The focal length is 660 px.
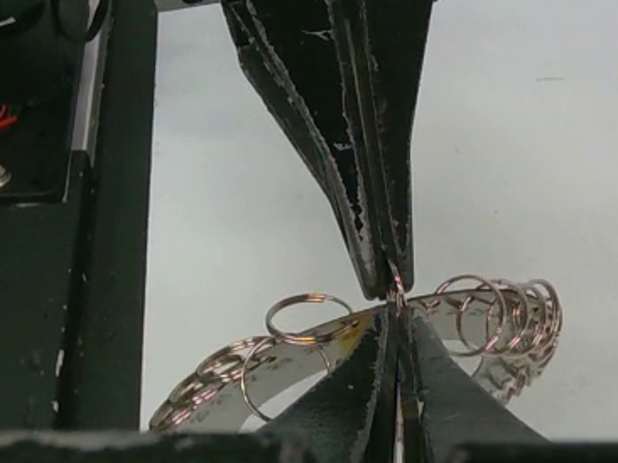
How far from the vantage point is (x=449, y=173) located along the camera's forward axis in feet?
1.564

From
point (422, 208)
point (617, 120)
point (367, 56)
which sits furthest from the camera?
point (617, 120)

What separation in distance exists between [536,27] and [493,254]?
254 mm

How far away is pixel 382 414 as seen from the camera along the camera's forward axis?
8.8cm

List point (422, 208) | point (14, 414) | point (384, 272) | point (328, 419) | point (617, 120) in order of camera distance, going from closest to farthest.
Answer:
point (328, 419) → point (384, 272) → point (14, 414) → point (422, 208) → point (617, 120)

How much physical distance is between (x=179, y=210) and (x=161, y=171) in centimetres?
3.6

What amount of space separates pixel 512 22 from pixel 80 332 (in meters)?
0.435

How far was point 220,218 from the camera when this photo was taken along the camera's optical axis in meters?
0.445

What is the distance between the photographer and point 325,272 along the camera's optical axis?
0.424 meters

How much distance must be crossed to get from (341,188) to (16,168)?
0.345 meters

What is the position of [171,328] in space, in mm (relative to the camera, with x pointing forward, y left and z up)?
(400, 79, -57)

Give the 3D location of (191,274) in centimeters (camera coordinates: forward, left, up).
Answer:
(42.1, 7.1, -2.7)

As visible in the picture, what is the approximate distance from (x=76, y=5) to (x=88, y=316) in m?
0.254

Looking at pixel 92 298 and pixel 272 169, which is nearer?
pixel 92 298

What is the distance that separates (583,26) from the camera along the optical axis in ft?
1.906

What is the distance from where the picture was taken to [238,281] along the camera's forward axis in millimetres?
419

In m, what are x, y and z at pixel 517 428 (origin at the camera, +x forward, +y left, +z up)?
(0.078, -0.026, -0.024)

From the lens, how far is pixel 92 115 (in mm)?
484

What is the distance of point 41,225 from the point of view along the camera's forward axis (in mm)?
429

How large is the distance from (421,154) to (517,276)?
0.386 feet

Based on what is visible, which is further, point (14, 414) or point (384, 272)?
point (14, 414)

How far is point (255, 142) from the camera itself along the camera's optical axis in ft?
1.583
